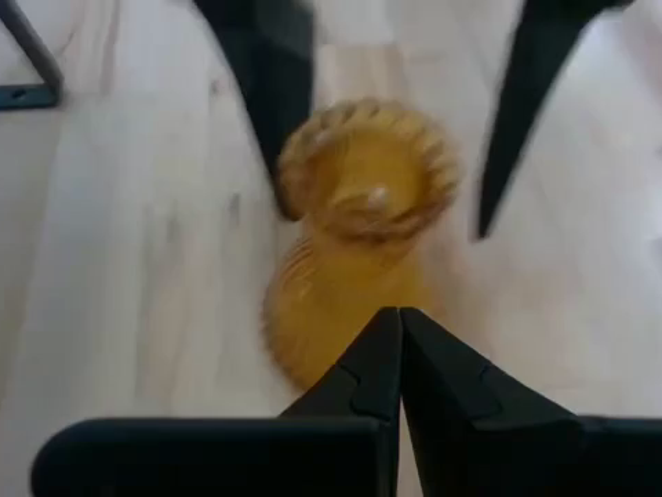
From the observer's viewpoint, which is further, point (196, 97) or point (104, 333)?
point (196, 97)

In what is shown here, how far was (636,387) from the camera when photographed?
0.165 m

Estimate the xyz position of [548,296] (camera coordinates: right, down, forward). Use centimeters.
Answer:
(9.3, 2.0, 18.5)

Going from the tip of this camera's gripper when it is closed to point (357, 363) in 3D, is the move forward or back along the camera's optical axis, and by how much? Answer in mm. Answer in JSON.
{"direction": "back", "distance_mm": 34}

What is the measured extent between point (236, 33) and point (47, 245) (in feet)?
0.428

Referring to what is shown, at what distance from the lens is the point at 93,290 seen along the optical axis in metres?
0.189

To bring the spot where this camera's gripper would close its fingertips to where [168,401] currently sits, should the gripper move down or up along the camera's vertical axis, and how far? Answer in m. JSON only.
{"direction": "down", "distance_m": 0.035}

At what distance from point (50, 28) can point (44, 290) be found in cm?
17.7

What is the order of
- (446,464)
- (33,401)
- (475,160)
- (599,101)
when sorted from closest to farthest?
(446,464) < (33,401) < (475,160) < (599,101)

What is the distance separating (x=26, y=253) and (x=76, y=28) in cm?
15.5

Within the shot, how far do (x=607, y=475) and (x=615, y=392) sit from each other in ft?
0.529

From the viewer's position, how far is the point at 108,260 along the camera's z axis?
196 mm

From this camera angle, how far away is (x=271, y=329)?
0.179 meters

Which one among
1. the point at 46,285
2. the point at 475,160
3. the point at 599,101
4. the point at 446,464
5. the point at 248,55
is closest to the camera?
the point at 446,464

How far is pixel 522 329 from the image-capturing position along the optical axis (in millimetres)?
177

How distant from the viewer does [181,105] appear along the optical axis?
24.3cm

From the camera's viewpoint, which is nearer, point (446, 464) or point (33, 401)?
point (446, 464)

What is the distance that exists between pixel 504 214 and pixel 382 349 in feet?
0.489

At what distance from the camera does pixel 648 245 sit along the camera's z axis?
19.6 centimetres

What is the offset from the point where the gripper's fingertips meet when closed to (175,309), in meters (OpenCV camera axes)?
(-0.080, 0.005, 0.075)

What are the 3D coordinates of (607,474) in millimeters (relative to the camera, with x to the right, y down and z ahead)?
(22, 18, 34)

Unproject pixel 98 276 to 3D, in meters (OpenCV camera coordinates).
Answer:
(-0.096, 0.012, 0.192)

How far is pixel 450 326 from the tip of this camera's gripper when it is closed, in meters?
0.078

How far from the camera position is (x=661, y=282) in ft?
0.613

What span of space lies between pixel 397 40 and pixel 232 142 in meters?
0.122

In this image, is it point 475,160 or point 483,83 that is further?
point 483,83

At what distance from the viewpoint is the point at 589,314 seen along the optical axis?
7.09 inches
